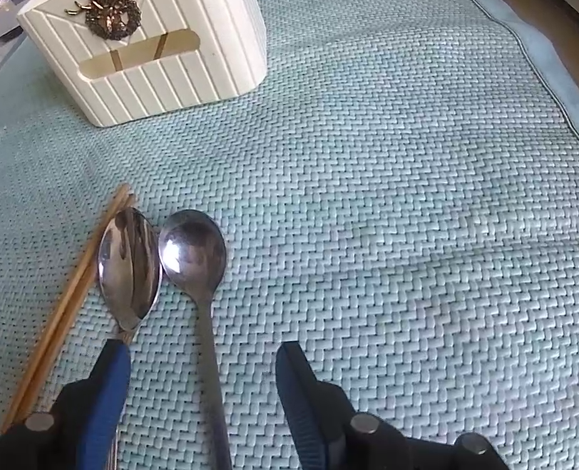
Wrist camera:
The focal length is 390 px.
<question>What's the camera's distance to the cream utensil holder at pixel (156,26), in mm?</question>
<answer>About 217 millimeters from the camera.</answer>
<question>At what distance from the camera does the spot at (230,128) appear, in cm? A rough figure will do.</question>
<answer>26 centimeters.</answer>
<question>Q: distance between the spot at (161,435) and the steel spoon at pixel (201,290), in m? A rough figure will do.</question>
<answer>Best guess: 0.08 meters.</answer>
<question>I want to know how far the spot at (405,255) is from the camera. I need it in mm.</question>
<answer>Somewhere near 188 millimeters.</answer>
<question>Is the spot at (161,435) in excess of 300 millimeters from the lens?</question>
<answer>no</answer>
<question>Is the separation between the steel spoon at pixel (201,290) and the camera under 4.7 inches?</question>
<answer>no</answer>
